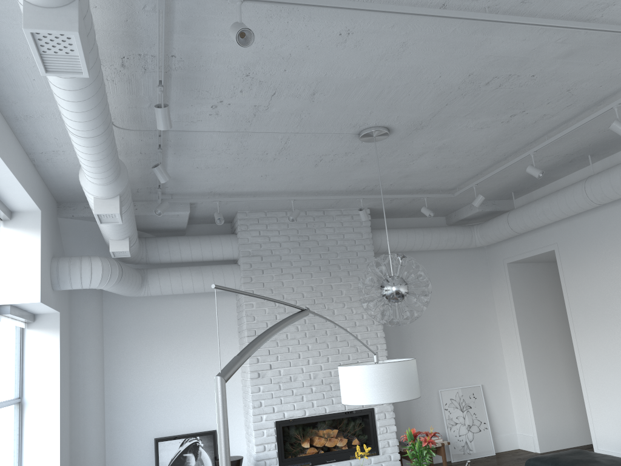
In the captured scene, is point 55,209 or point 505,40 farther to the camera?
point 55,209

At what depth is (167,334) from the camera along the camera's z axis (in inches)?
249

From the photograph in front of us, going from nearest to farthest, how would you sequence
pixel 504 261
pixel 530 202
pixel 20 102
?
pixel 20 102 → pixel 530 202 → pixel 504 261

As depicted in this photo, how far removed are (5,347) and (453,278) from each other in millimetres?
24231

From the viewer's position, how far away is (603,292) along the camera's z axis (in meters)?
5.75

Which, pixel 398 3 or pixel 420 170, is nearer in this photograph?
pixel 398 3

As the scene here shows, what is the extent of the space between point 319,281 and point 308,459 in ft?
6.41

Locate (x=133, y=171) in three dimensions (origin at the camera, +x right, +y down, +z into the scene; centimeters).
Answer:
(-154, -53, 467)

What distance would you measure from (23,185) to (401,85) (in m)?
2.81

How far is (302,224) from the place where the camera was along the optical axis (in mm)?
6455

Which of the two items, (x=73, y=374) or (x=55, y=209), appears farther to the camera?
(x=73, y=374)

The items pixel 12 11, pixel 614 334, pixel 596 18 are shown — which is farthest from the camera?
pixel 614 334

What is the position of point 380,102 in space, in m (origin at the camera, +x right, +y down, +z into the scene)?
(0.50, -0.92, 3.82)

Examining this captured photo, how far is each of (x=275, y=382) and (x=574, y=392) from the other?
162 inches

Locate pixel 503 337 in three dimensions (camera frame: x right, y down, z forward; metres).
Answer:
(2.67, 1.45, 7.45)

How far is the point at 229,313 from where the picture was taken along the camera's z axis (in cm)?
657

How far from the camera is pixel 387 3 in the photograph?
2705mm

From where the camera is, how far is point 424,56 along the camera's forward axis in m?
3.25

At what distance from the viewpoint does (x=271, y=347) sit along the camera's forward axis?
604 cm

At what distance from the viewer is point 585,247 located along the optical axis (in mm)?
5970

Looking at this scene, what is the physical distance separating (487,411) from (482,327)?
43.5 inches

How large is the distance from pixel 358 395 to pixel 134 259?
12.7 feet

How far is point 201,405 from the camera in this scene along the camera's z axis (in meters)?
6.25
